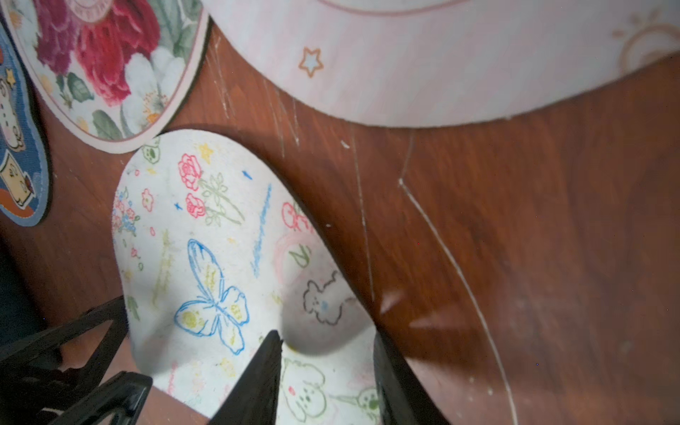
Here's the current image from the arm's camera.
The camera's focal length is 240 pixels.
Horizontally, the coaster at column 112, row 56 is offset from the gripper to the left.
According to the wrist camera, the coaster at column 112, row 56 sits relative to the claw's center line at 98 mm up.
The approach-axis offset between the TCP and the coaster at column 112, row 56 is 67 mm.
